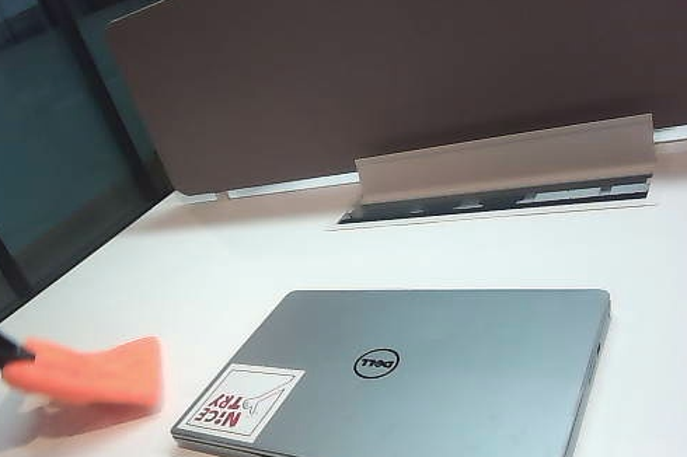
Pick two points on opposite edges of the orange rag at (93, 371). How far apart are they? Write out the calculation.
Real size ≈ 15.6 cm
Endpoints: (2, 371), (160, 371)
Apparent size = 160 - 2 = 158 px
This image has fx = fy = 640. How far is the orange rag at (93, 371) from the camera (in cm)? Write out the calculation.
Depth = focal length · real size / apparent size = 640 · 15.6 / 158 = 63.2 cm
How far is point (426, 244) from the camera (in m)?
0.745
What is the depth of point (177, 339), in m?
0.775
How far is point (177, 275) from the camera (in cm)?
95.1
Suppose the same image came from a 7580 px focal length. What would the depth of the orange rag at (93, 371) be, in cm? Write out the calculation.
Depth = focal length · real size / apparent size = 7580 · 15.6 / 158 = 748.4 cm
